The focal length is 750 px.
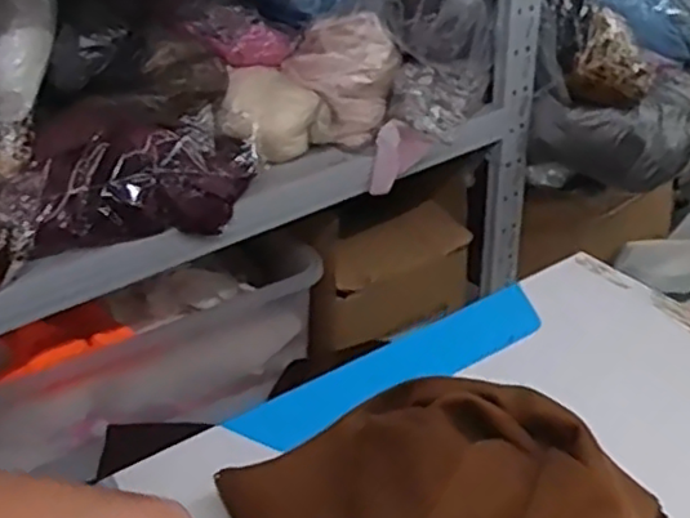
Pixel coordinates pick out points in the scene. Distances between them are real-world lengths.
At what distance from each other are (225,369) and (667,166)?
0.940 meters

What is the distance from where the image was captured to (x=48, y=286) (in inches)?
39.46

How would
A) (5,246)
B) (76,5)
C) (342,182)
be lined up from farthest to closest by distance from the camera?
(342,182) → (76,5) → (5,246)

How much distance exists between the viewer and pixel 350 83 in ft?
4.072

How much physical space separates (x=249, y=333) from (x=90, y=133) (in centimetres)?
46.7

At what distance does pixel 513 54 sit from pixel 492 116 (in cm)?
11.9

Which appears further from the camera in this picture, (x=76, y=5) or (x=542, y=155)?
(x=542, y=155)

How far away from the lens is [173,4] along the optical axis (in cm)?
106.4

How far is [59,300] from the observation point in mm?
1020

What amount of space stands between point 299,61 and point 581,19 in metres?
0.518

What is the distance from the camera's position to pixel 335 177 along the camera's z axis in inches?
47.95

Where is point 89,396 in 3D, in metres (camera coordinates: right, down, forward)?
(-0.418, 0.225, 1.208)

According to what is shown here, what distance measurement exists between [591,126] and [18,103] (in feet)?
3.296

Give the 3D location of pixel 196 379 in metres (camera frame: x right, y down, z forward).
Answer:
(-0.263, 0.213, 1.320)

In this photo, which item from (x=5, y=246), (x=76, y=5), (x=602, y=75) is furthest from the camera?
(x=602, y=75)

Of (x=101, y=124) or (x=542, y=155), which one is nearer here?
(x=101, y=124)

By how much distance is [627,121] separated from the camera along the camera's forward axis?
144.2 centimetres

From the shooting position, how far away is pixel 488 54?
4.478 feet

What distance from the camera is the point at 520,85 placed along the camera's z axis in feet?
4.660

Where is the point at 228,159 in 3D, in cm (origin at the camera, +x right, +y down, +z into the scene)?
(-17.3, -14.9, 110.1)

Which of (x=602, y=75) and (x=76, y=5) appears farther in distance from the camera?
(x=602, y=75)

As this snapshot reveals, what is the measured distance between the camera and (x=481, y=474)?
1.459 feet

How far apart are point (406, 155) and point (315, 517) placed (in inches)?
35.03
